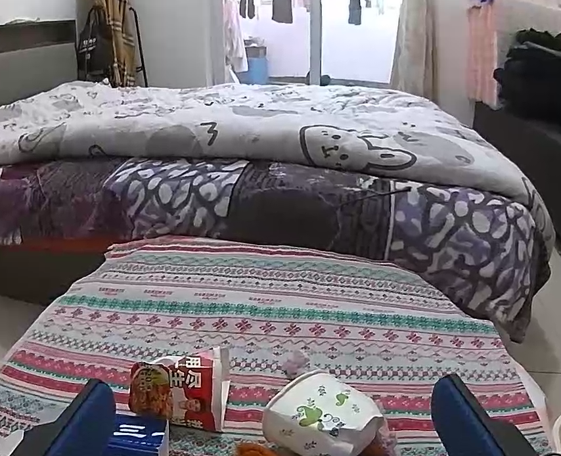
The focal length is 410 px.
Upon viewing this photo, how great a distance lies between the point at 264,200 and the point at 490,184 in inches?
15.93

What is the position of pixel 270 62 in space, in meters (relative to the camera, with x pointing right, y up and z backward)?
(-0.064, 1.179, -2.714)

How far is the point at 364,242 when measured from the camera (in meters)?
0.640

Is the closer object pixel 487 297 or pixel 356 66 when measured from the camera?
pixel 487 297

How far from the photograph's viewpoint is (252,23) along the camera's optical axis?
8.550 feet

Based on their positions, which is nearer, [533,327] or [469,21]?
[533,327]

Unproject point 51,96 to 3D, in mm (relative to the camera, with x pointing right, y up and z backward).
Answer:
(-1062, 644, -1616)

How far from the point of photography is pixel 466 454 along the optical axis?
0.083m

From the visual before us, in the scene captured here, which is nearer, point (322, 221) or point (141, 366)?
point (141, 366)

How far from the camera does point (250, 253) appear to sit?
0.623 meters

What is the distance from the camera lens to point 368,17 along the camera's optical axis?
2439 mm

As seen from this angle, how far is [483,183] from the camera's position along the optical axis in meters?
0.659

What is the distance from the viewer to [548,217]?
70.3cm

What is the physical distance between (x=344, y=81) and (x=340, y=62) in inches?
5.23

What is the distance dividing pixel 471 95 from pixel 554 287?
161.3 centimetres

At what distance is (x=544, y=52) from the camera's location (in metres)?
1.448

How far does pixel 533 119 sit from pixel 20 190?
189.3cm

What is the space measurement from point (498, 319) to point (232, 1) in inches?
107.52

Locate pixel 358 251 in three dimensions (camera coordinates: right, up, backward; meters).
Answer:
(0.125, -0.036, -0.642)

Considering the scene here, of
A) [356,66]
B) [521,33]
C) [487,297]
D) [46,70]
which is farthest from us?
[356,66]

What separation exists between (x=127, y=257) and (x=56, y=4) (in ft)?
7.464

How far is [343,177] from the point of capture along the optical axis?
0.685 metres

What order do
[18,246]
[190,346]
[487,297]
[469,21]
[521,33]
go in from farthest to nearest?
[469,21], [521,33], [18,246], [487,297], [190,346]
